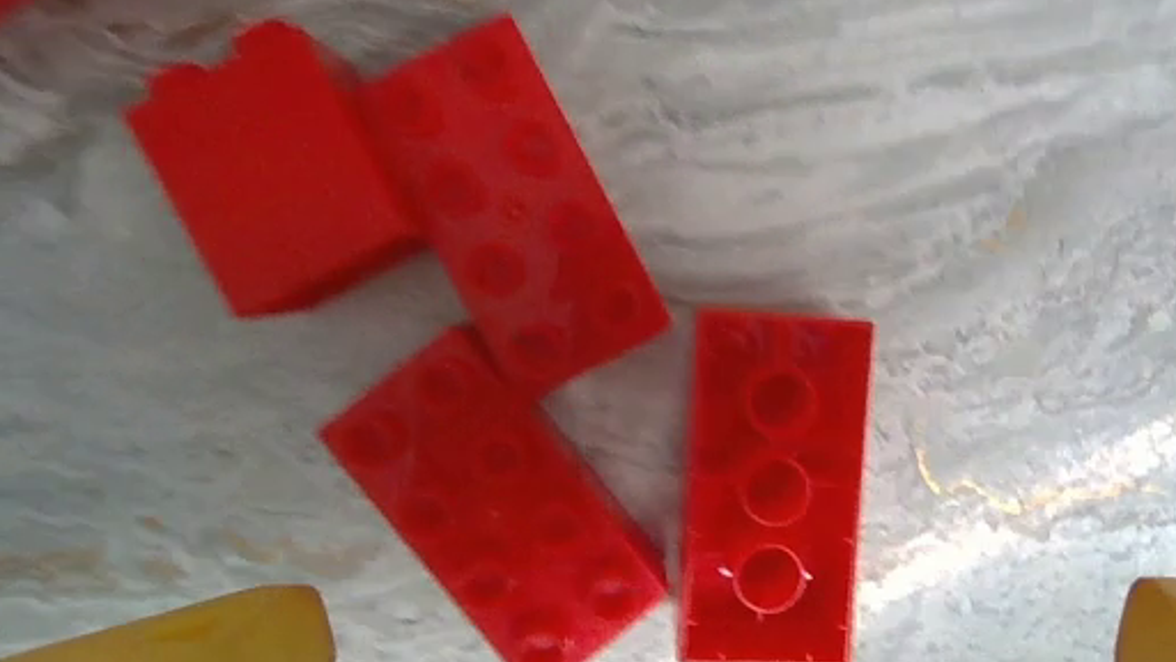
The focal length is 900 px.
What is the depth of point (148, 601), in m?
0.18
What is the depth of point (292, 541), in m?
0.18
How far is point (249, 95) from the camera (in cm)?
14.5
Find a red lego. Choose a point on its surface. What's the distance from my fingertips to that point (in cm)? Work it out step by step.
Where the fingertips would meet: at (719, 635), depth ~ 9.3 cm
Red lego: at (779, 391), depth ~ 16.3 cm
Forward = object depth - fingertip depth = 16.3 - 9.3 = 7.0 cm
Right of the fingertips ~ 1.2 cm
Down from the fingertips ~ -1.8 cm
Distance = sqrt(forward**2 + right**2 + down**2) = sqrt(7.0**2 + 1.2**2 + (-1.8)**2) = 7.3 cm
